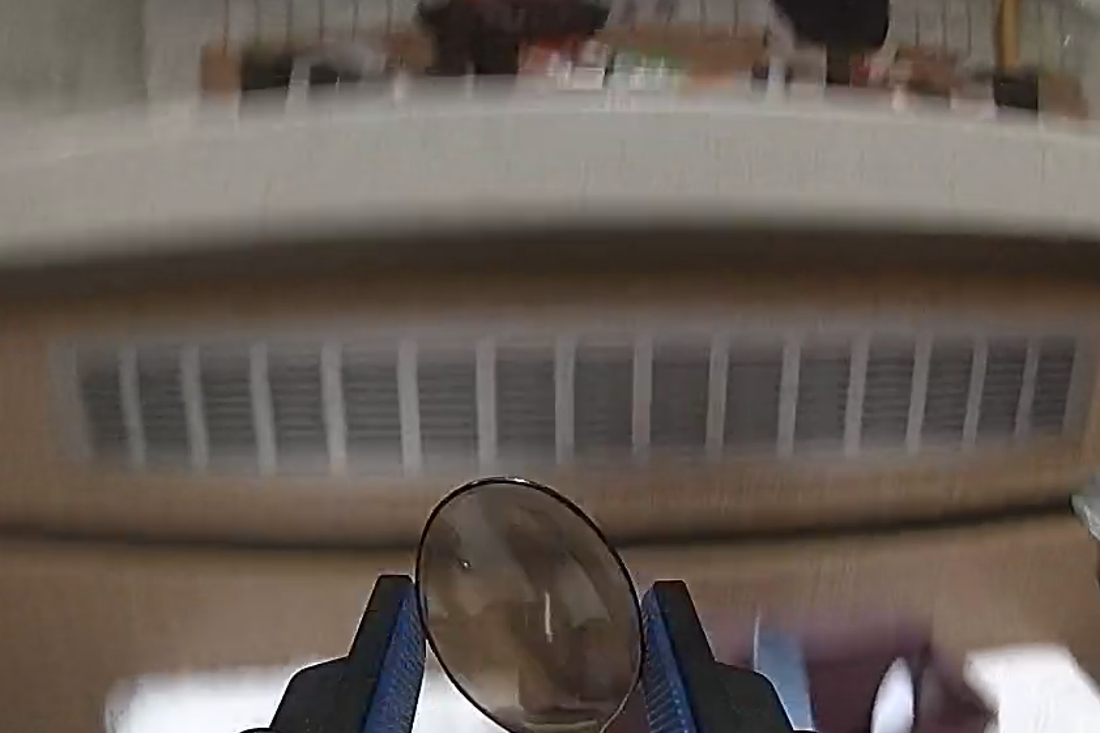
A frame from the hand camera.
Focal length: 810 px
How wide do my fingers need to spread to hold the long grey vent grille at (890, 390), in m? ~0.065m
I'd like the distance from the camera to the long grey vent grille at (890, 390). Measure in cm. ~39.0cm
